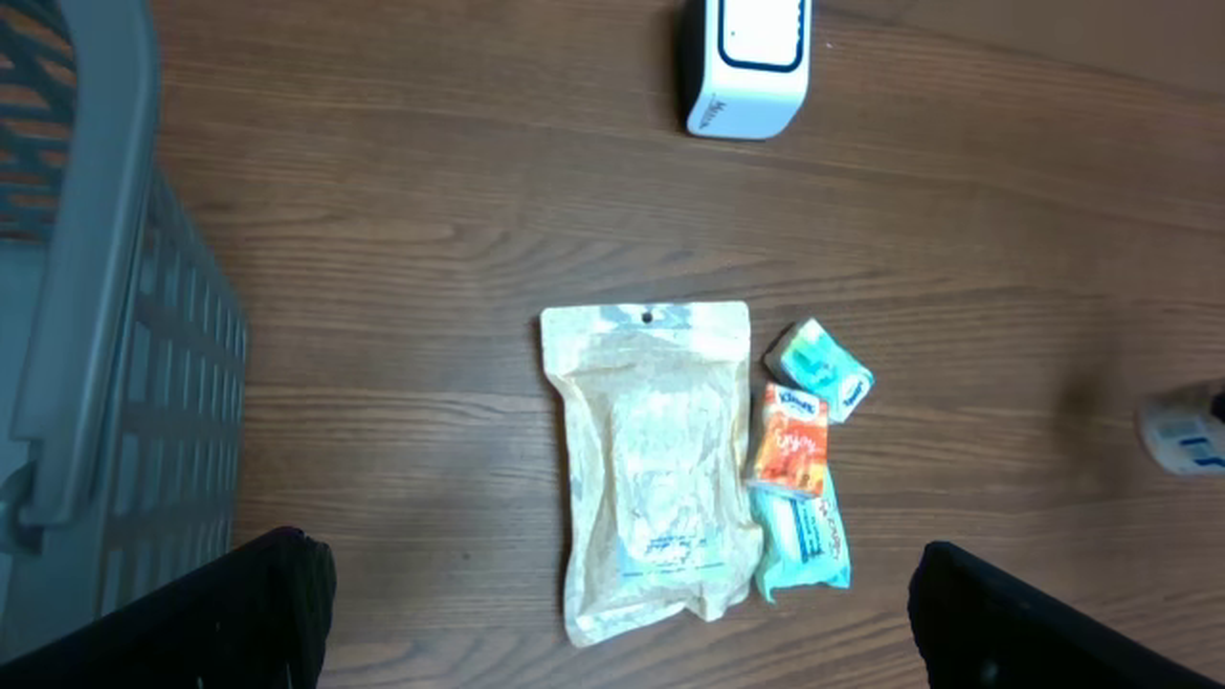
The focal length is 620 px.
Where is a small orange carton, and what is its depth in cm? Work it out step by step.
Location: (789, 466)
Edges: (786, 490), (800, 391)
Size in the image = √((800 - 786)² + (490 - 391)²) = 100 px
Actual size ≈ 7.4 cm
Distance = focal length × actual size / size in the image = 620 × 7.4 / 100 = 45.9 cm
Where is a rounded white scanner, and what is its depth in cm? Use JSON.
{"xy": [741, 35], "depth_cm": 46.6}
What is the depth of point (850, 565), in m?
0.49
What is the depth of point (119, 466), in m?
0.19
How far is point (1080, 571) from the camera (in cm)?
55.0
